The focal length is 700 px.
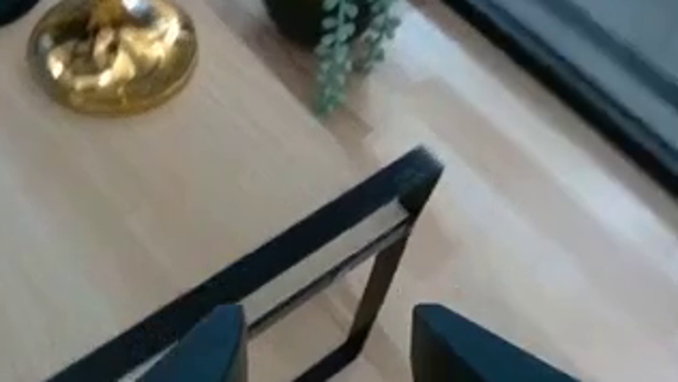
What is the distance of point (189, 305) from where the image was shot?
0.618 feet

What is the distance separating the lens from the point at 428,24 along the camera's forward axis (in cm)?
52.6

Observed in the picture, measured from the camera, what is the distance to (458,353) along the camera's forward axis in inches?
3.47

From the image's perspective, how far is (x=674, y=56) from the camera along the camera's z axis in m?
1.83

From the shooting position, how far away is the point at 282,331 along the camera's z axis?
0.38 meters

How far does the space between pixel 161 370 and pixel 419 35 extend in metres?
0.47

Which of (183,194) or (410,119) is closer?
(183,194)

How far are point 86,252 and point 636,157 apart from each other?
1.229ft

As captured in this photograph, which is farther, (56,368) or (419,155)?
(419,155)

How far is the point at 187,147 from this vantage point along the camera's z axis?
0.845ft

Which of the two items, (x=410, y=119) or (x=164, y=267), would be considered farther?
(x=410, y=119)

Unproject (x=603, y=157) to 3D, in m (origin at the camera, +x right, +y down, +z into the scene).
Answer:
(0.173, -0.021, 0.476)

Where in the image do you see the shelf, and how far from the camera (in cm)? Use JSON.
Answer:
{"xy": [303, 260], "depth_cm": 20.6}

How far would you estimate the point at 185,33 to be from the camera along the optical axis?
10.99 inches

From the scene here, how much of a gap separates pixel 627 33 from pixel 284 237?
1859 millimetres

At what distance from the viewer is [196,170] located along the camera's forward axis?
0.827ft

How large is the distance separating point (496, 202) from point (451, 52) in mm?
127

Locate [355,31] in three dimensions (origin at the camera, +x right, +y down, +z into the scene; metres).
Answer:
(0.009, -0.101, 0.451)
